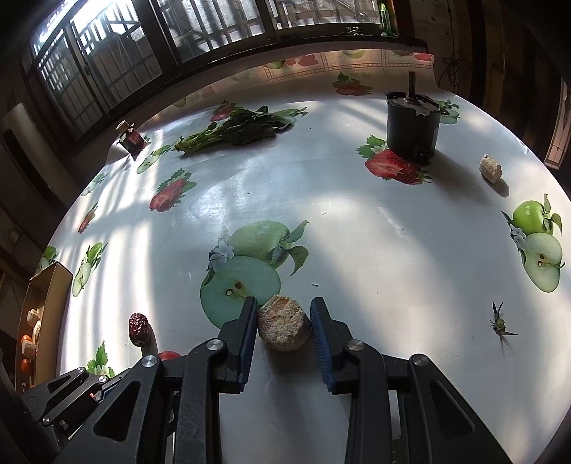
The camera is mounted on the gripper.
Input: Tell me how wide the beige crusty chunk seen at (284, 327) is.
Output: Roughly 30 millimetres.
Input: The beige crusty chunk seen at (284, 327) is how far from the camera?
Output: Roughly 105 millimetres.
